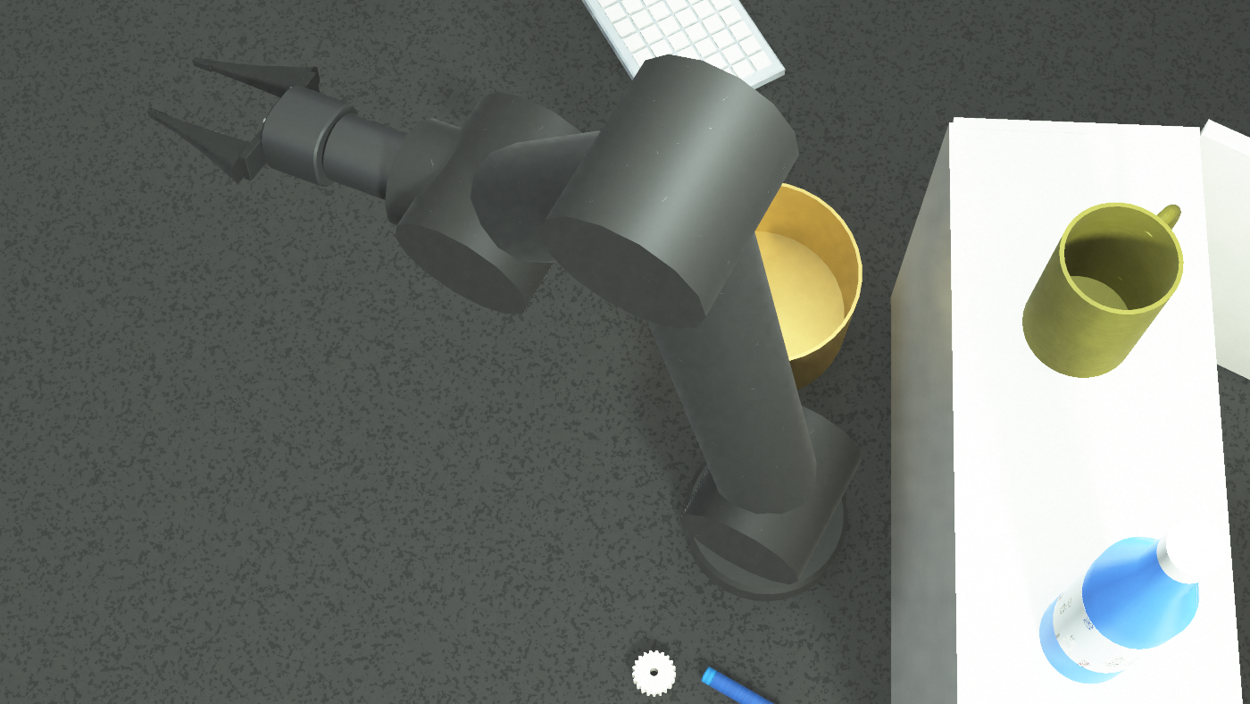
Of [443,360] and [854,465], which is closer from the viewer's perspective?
[854,465]

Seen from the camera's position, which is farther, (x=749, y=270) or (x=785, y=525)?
(x=785, y=525)

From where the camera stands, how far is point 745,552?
129.9 centimetres

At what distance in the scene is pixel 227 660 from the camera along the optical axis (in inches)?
54.44

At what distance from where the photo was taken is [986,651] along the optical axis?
1.052m

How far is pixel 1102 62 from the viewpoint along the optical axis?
157.2 centimetres

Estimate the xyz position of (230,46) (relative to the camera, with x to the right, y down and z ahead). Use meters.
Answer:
(-0.383, -0.297, 1.598)

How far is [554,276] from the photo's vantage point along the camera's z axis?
1504mm

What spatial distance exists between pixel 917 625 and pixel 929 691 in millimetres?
79

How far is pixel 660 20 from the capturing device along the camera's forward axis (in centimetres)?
158.3

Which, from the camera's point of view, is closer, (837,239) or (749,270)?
(749,270)

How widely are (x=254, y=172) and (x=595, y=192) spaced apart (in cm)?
38.6

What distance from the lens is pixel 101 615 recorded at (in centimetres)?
139.9

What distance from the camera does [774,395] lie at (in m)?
1.104

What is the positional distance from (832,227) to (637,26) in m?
0.300

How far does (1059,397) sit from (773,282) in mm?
422

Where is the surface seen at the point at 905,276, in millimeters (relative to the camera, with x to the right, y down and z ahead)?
(237, -64, 1392)
